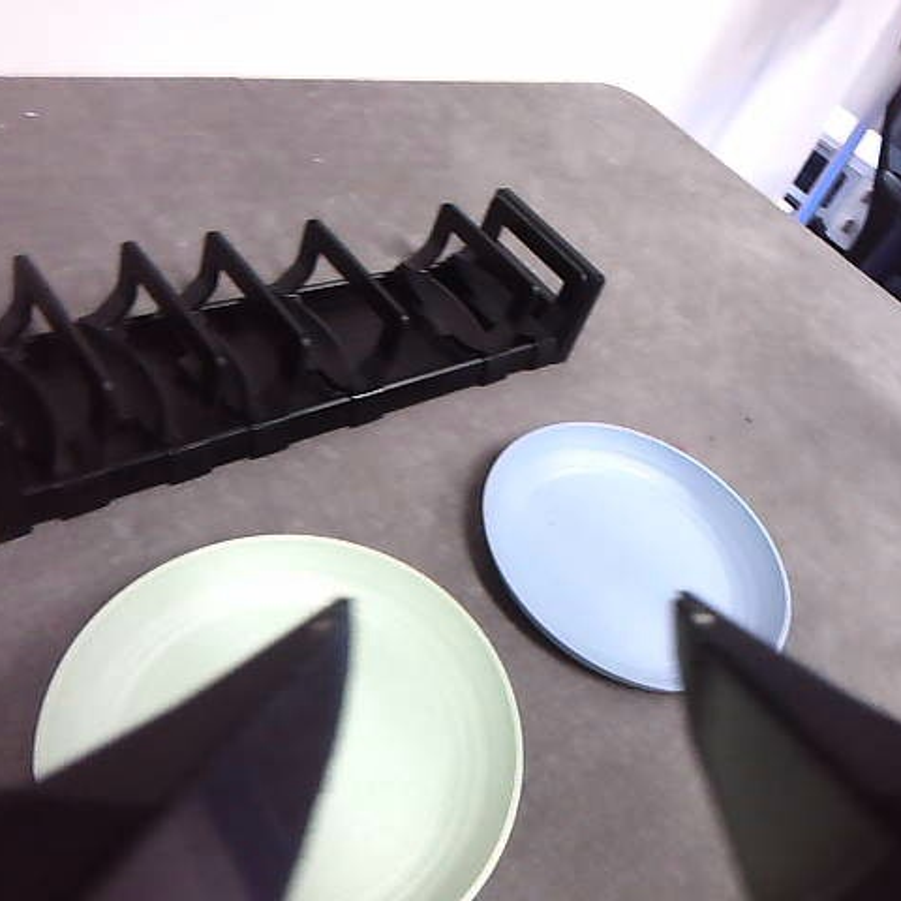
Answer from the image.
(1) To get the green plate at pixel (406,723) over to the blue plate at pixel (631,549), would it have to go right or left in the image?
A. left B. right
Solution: B. right
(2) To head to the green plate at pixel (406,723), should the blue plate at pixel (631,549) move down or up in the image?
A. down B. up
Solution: A. down
